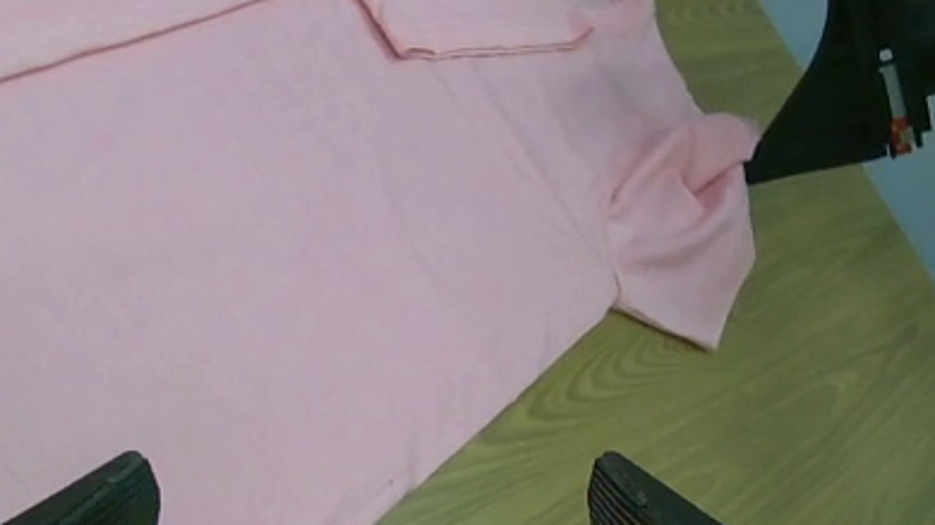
- the pink t-shirt seen at (233,154) left-right relation to gripper: left
- the pink t-shirt seen at (233,154) forward offset from the gripper tips along the tool axis (cm): 27
